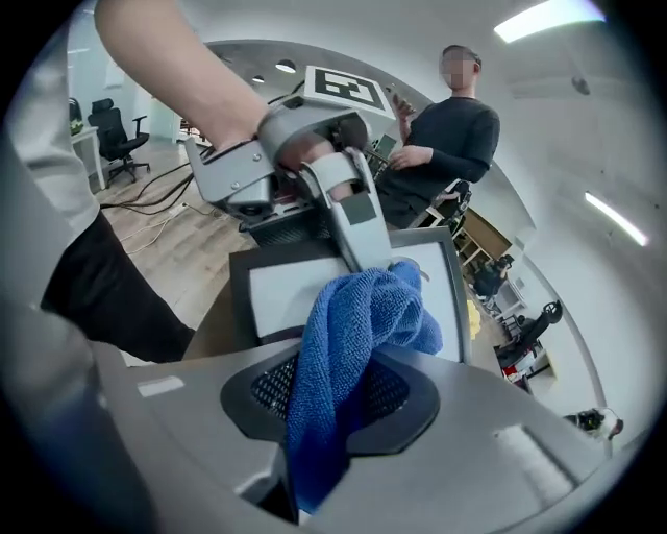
range to the cloth at (348, 339):
6.3 cm
distance camera to the spot at pixel (302, 177):
11.1 cm
the spot at pixel (210, 190) vs the spot at pixel (462, 359) closest:
The spot at pixel (210, 190)
estimated depth of the spot at pixel (335, 134):
11.1 cm
